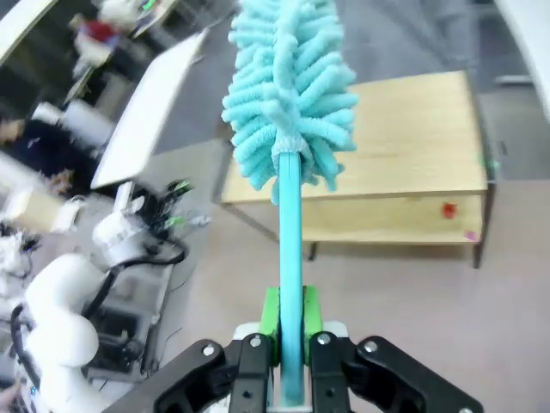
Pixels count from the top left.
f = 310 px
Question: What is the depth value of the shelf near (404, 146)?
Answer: 0.365 meters, roughly.

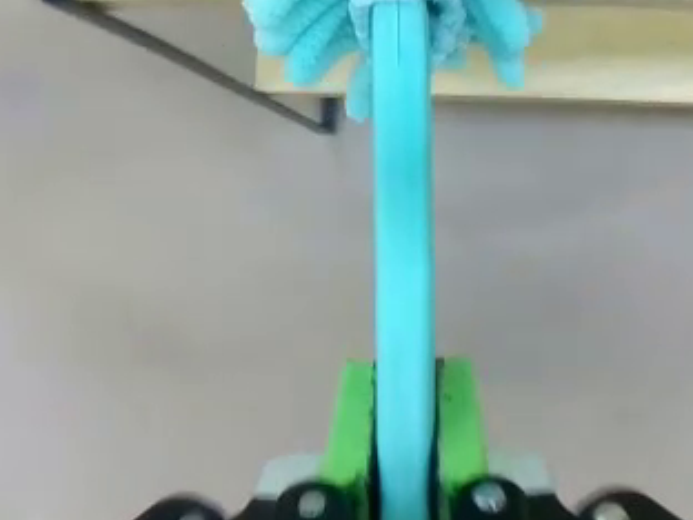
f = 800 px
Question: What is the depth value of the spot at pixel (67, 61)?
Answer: 0.615 meters, roughly.

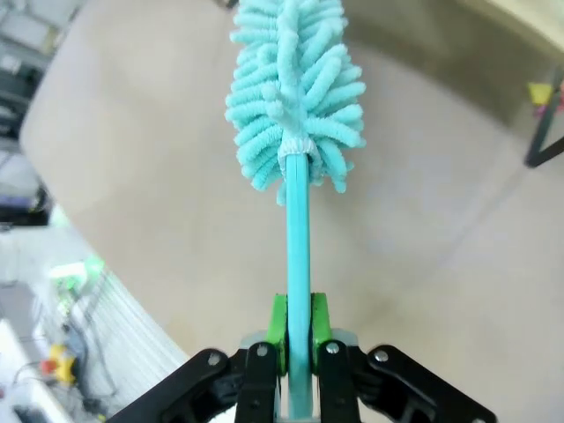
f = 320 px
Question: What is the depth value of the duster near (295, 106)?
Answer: 0.130 meters, roughly.

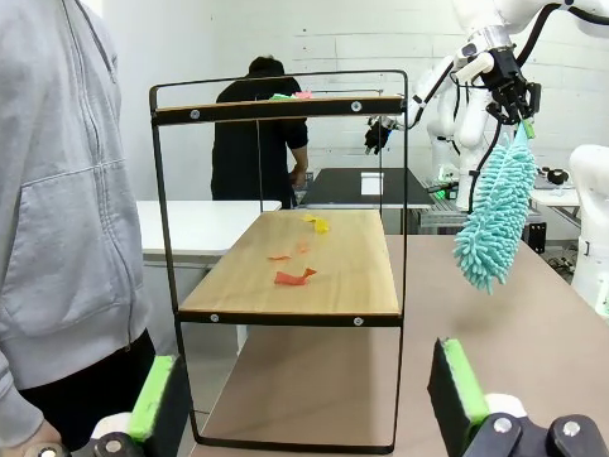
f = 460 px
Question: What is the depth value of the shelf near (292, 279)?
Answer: 0.465 meters, roughly.

